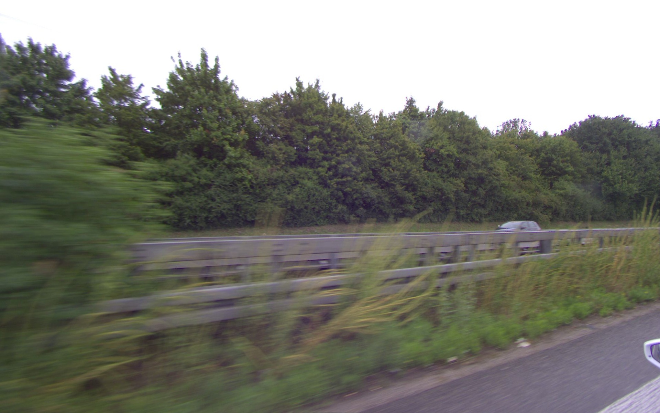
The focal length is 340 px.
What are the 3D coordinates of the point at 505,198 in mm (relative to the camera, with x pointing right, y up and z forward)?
(21926, 1239, 43003)

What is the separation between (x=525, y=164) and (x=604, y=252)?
4947 centimetres

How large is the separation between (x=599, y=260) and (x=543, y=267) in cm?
192

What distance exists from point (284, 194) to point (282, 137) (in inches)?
228

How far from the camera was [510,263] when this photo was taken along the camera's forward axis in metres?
4.69

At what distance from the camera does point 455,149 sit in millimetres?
40351

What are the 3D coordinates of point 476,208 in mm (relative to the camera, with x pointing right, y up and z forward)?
(17195, 25, 40507)

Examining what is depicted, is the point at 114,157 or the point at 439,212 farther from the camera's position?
the point at 439,212

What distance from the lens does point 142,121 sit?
2379 cm

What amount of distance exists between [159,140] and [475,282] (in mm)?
26214

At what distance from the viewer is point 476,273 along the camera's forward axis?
4.83 m

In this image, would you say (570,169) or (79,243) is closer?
(79,243)

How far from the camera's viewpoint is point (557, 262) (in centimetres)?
550

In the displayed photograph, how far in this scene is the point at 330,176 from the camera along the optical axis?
30650 millimetres

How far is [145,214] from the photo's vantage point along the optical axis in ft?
11.4

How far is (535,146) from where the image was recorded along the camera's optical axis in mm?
55012

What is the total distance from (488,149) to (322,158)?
23608 millimetres

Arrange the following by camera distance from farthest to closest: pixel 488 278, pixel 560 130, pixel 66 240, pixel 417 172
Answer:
pixel 560 130 > pixel 417 172 > pixel 488 278 > pixel 66 240

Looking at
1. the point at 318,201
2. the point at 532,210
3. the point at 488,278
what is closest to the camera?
the point at 488,278

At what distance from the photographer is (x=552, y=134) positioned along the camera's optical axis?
57501mm

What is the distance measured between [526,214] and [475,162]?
12.3 meters

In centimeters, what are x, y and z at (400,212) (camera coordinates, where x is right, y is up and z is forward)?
(718, -39, 3580)

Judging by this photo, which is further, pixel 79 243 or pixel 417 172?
pixel 417 172
